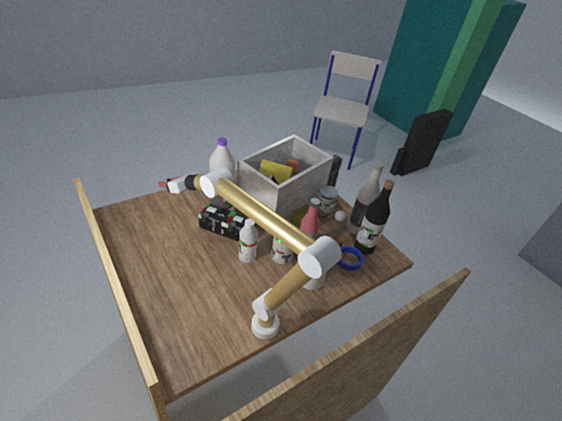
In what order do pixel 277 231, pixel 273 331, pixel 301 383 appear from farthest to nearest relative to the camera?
pixel 273 331 → pixel 301 383 → pixel 277 231

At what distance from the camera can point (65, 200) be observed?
2.525m

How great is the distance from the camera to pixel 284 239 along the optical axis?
28.91 inches

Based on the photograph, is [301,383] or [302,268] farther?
[301,383]

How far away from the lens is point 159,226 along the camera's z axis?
1.268 meters

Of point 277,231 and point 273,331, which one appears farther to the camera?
point 273,331

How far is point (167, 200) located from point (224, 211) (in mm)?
266

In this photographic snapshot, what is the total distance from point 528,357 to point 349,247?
154.8 cm

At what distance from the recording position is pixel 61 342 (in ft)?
5.854

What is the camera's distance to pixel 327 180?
1.438m

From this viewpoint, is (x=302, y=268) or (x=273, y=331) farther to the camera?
(x=273, y=331)

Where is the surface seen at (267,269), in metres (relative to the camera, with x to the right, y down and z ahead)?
(-0.045, 0.196, 1.180)

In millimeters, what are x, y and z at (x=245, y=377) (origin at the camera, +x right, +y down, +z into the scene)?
(-176, 826, 1758)

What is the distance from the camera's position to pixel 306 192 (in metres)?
1.315

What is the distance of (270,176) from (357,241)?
38.6cm

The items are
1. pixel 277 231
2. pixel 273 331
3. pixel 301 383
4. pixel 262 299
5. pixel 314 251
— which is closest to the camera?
pixel 314 251

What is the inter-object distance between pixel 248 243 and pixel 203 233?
0.731 ft

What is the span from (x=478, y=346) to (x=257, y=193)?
1664 mm

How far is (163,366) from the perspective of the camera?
912 mm

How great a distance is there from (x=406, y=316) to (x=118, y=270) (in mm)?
869

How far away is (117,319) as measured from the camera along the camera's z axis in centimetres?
190.7

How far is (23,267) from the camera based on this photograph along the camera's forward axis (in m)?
2.083

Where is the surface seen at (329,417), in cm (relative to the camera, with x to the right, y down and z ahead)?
(18.2, 77.3, 133.1)
